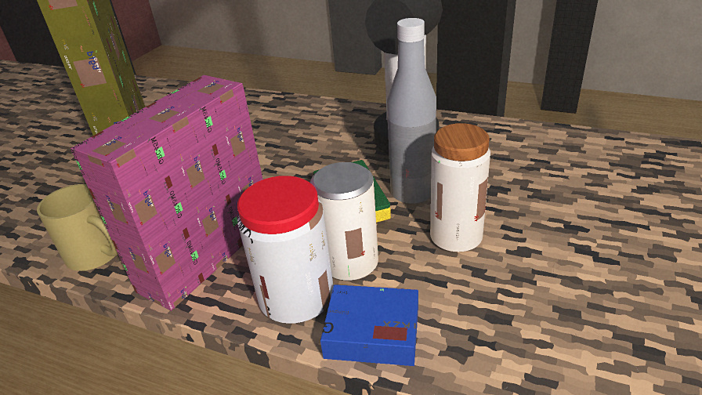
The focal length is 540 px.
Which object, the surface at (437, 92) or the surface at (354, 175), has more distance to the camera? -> surface at (437, 92)
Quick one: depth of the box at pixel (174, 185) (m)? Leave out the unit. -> 0.544
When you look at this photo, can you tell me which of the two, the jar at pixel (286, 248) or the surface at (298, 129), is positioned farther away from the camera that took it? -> surface at (298, 129)
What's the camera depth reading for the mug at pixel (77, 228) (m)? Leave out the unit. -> 0.619
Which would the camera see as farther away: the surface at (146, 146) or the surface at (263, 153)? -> surface at (263, 153)
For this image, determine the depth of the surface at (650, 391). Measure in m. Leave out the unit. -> 0.469
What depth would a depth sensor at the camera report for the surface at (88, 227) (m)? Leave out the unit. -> 0.627
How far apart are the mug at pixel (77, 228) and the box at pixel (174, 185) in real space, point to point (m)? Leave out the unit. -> 0.163
